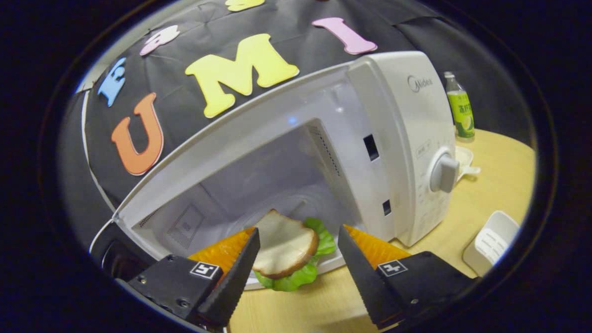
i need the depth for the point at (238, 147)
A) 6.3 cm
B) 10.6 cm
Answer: B
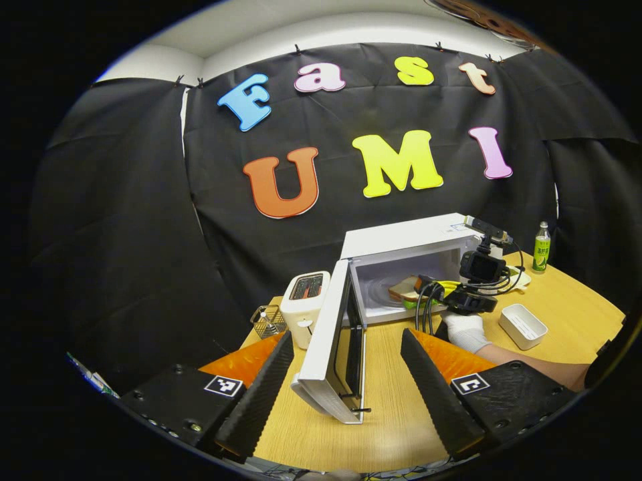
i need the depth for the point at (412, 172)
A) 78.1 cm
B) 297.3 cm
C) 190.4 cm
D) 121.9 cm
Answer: A
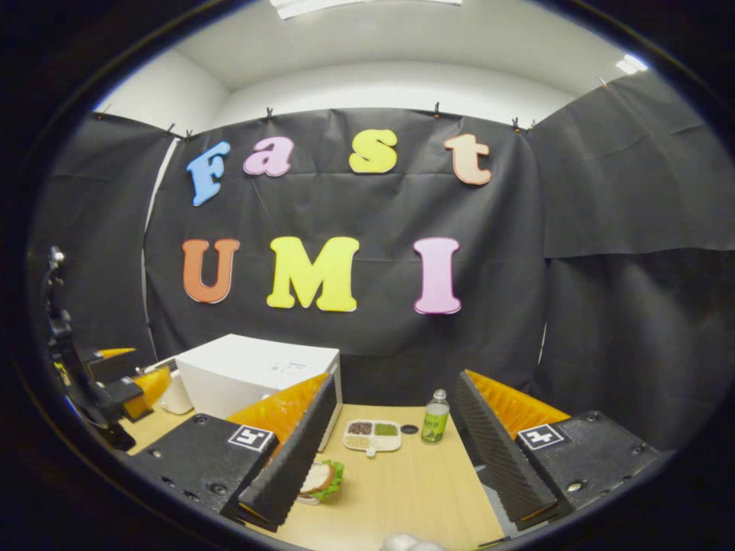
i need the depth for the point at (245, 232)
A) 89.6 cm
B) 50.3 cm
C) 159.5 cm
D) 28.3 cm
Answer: A
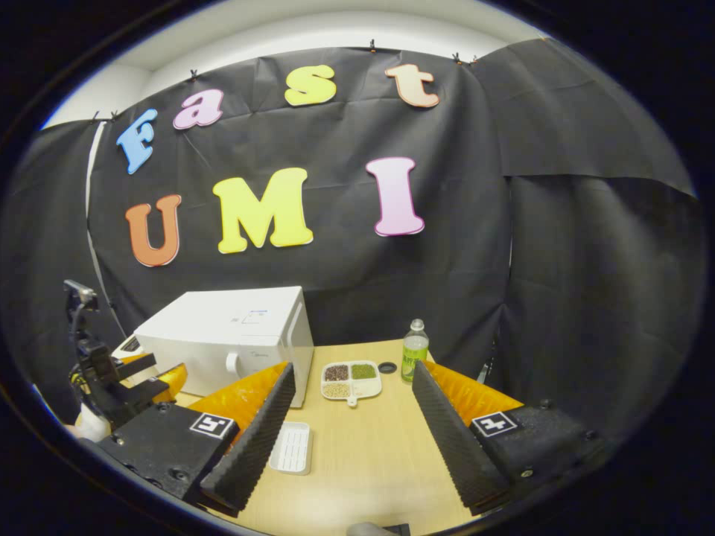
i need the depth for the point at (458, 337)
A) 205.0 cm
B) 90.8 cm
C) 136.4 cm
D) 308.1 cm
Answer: B
